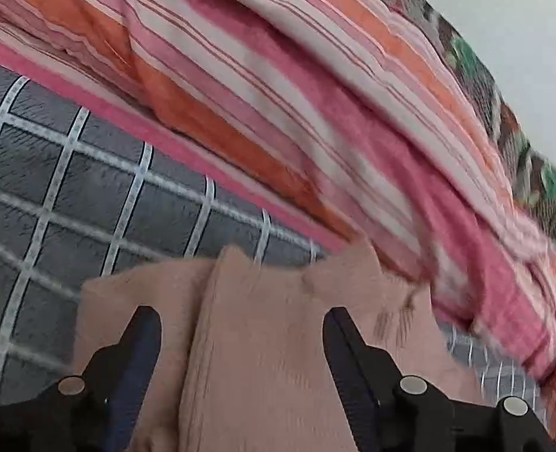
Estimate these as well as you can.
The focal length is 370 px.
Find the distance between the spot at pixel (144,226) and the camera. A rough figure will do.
Around 18 cm

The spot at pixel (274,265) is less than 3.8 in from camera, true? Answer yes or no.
No

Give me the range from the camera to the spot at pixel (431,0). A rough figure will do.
Around 40 cm

